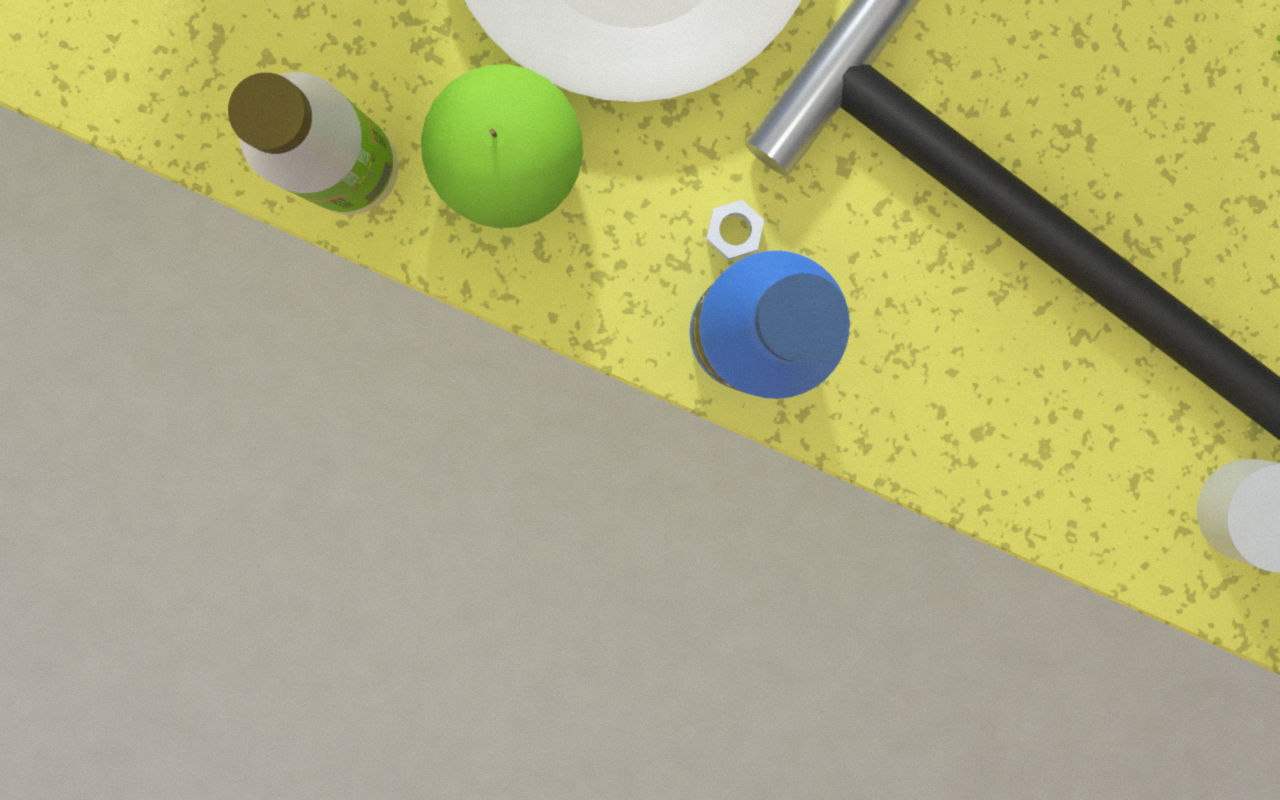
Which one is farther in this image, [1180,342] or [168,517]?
[168,517]

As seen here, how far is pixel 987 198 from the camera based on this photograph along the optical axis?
65.9 centimetres

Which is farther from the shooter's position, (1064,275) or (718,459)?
(718,459)

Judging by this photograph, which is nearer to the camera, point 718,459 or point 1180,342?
point 1180,342

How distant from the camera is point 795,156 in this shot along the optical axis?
2.166ft

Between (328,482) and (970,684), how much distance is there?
661 millimetres

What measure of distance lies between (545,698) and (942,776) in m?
0.399

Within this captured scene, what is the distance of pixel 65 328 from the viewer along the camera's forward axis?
4.324 feet

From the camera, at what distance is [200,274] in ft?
4.319

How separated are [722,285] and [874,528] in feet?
2.718

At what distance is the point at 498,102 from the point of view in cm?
61.2

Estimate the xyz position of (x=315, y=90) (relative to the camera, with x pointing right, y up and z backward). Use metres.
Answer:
(-0.134, 0.128, -0.560)

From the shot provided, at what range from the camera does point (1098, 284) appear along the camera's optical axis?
66.0cm

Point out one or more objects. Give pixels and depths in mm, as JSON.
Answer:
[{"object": "nut", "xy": [747, 216], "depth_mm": 669}]

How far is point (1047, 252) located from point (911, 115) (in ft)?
0.311

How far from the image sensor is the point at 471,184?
61.8cm

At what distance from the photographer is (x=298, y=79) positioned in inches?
22.12

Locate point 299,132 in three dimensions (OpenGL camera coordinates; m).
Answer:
(-0.134, 0.105, -0.532)
